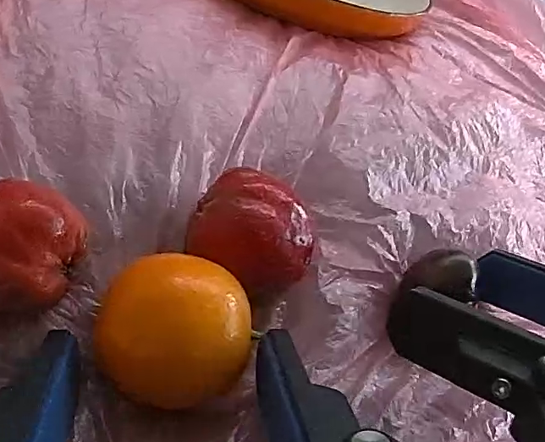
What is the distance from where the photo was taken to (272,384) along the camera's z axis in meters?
0.106

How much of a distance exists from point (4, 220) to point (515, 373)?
11.6 centimetres

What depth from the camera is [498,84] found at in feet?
0.937

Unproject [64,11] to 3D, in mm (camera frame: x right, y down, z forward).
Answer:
(-77, -82, 177)

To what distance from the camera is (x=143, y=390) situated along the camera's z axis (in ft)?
0.346

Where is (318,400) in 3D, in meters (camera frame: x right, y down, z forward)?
(0.010, 0.034, 0.096)

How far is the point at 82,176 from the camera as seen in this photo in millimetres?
137

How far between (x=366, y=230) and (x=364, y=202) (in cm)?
1.1

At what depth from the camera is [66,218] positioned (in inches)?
4.43

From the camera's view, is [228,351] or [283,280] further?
[283,280]

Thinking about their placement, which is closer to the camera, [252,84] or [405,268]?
[405,268]

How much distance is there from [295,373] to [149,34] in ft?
0.471

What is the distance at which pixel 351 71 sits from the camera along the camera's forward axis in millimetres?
218

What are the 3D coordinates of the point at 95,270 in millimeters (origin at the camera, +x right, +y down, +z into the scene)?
(-44, 13, 125)

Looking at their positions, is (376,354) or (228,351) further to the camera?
(376,354)

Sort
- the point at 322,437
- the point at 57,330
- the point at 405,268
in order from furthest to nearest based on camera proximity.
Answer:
1. the point at 405,268
2. the point at 57,330
3. the point at 322,437

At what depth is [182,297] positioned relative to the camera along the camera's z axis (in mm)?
108

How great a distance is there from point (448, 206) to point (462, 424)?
0.262 feet

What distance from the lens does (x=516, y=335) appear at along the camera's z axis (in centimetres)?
10.8

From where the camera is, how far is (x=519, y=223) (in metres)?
0.198

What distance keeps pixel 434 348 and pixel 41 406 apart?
0.093 meters

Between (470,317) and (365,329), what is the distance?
33 mm

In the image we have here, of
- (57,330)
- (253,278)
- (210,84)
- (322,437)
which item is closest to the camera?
(322,437)
